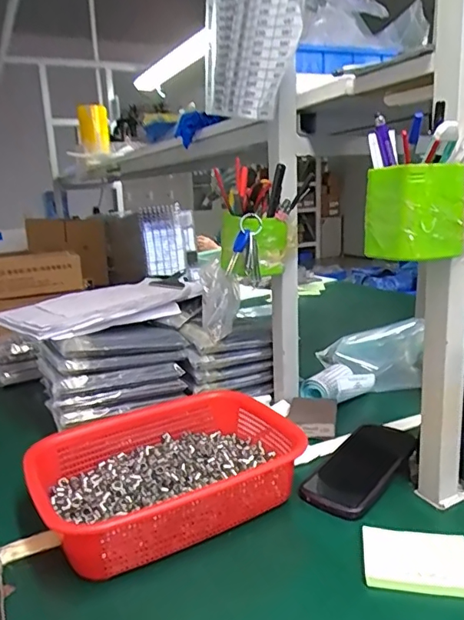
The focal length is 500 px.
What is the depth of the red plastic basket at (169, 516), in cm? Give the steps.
Opposite edges: (42, 520), (297, 426)
Physical size ≈ 31.0 cm
Size in the image = sqrt((297 - 42)^2 + (520 - 426)^2) = 272 px
Depth = focal length * physical size / size in the image = 500 * 31.0 / 272 = 57.0 cm
